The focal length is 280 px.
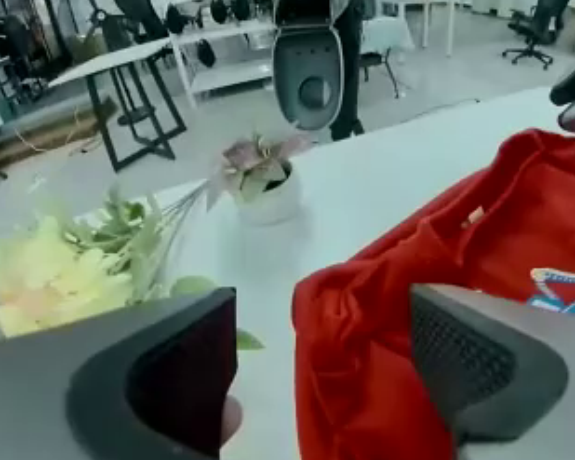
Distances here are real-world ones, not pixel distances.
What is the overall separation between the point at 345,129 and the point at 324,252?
1330mm

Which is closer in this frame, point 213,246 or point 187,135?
point 213,246

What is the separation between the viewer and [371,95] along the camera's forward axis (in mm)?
2178

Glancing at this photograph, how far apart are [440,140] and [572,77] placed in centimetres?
17.3

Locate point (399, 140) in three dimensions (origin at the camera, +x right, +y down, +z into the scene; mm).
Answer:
(138, -107, 316)

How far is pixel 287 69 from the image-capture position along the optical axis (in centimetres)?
102.2

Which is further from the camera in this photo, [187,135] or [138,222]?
[187,135]

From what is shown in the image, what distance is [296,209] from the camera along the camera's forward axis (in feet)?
0.861

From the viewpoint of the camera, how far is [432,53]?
273.6 cm

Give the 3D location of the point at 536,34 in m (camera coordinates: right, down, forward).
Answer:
(2.733, -1.993, 1.825)

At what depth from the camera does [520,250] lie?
17.6cm

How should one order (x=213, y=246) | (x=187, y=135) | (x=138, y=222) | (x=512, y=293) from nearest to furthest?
(x=512, y=293), (x=138, y=222), (x=213, y=246), (x=187, y=135)

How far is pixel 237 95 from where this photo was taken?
2618mm

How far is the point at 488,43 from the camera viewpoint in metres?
2.765

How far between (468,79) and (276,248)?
3021 mm

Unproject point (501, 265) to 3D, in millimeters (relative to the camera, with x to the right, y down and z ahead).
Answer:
(154, 35, 177)

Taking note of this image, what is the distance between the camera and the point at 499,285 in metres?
0.172

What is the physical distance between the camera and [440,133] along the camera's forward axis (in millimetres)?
313

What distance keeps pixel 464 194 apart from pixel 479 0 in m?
6.402

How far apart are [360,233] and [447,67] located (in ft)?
10.588

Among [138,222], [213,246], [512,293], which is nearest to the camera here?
[512,293]

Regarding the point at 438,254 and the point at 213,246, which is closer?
the point at 438,254

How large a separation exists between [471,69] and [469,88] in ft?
1.939
